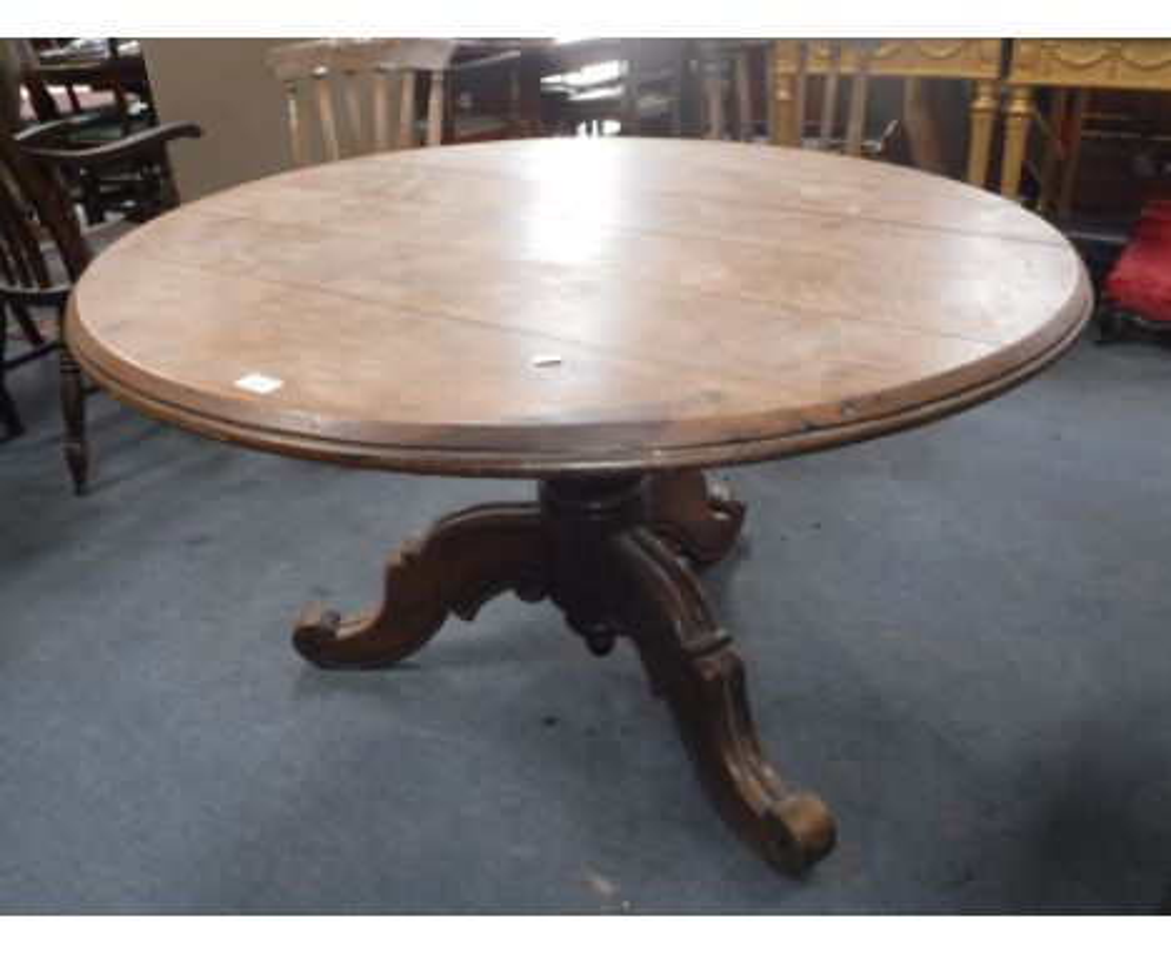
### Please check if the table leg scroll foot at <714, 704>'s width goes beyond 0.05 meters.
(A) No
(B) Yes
B

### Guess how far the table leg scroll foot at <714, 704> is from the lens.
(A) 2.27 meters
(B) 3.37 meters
A

